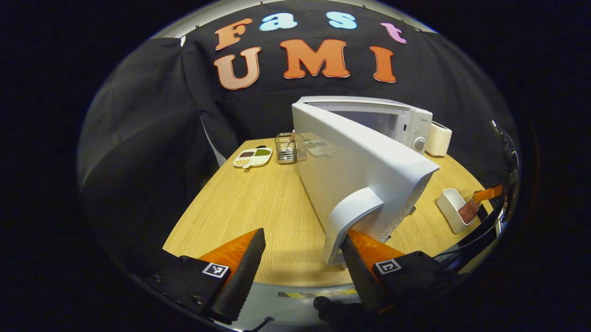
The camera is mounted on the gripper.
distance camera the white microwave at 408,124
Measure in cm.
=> Roughly 30.7 cm.
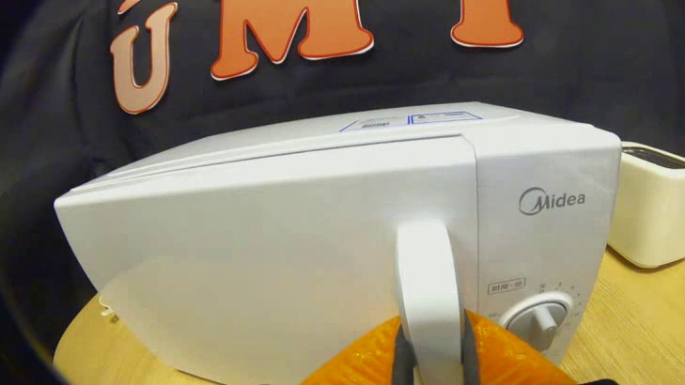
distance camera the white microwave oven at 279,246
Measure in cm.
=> Roughly 12.9 cm.
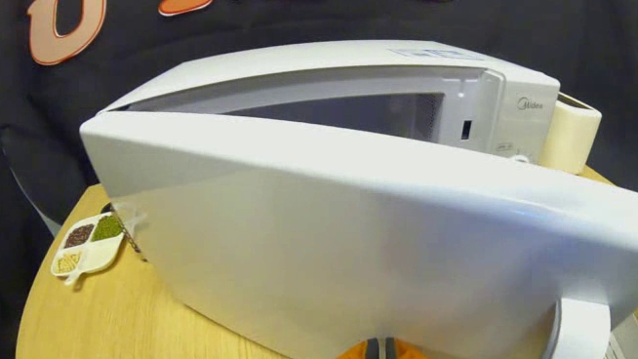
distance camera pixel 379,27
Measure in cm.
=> Roughly 59.1 cm.
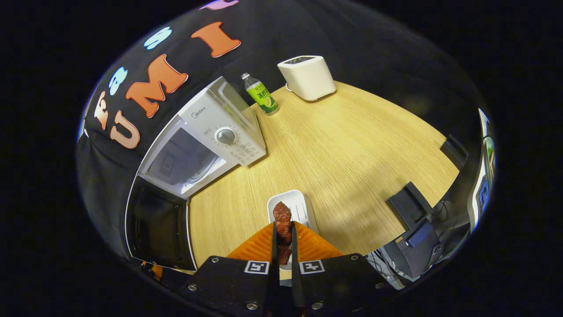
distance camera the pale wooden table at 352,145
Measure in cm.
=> Roughly 28.4 cm.
